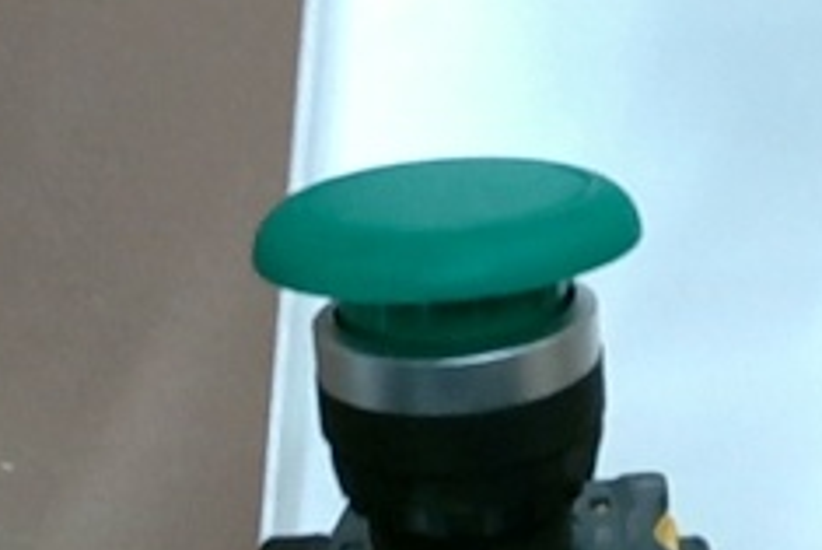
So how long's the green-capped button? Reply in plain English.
4.0 centimeters or so.
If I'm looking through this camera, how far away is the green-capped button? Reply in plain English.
The depth is 13.8 centimeters.
